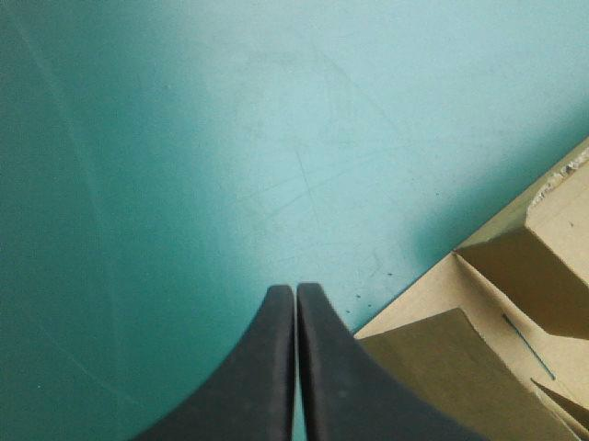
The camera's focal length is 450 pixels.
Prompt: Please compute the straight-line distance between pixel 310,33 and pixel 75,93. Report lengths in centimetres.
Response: ~19.4 centimetres.

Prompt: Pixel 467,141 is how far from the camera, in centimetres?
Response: ~37.4 centimetres.

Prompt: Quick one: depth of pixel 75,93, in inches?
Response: ~14.0 inches.

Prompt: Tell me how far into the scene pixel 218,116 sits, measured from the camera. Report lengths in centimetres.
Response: ~36.2 centimetres.

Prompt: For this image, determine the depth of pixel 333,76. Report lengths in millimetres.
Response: ~377 millimetres.

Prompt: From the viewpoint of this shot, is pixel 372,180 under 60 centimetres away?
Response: Yes.

